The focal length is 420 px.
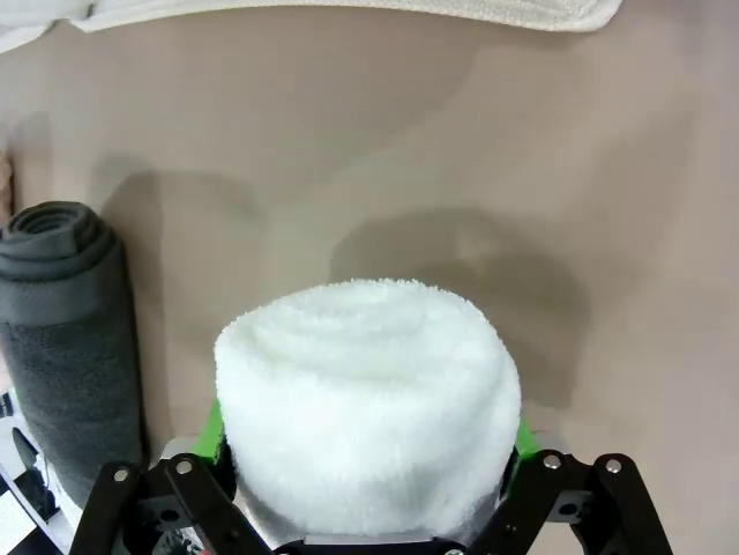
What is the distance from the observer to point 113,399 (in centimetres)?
19.5

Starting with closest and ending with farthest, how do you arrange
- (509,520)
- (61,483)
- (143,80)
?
(509,520) → (143,80) → (61,483)

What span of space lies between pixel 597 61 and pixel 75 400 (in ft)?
0.86

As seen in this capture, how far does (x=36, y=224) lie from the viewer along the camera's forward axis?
6.45 inches

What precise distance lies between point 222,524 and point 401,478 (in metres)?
0.04

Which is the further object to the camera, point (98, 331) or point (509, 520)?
point (98, 331)

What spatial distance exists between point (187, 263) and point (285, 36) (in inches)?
4.31

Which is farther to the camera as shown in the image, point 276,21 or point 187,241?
point 187,241

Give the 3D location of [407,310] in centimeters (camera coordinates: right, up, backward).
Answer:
(0.9, -0.6, -10.3)

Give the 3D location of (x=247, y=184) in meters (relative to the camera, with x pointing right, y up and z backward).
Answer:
(-0.049, 0.041, -0.159)

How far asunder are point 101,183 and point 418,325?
20.2 cm

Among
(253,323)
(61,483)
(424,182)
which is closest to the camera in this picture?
(253,323)

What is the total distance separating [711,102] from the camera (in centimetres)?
8.9

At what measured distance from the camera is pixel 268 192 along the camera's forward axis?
0.16 metres

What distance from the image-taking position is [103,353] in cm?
18.1

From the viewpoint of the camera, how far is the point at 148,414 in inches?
9.39

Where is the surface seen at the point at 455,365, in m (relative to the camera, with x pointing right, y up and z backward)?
(0.018, -0.017, -0.089)

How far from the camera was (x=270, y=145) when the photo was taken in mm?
150

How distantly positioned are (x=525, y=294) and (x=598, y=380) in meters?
0.04

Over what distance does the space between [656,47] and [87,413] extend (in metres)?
0.29

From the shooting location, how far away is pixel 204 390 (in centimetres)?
20.6

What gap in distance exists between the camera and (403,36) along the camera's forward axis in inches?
4.75

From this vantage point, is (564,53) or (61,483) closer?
(564,53)
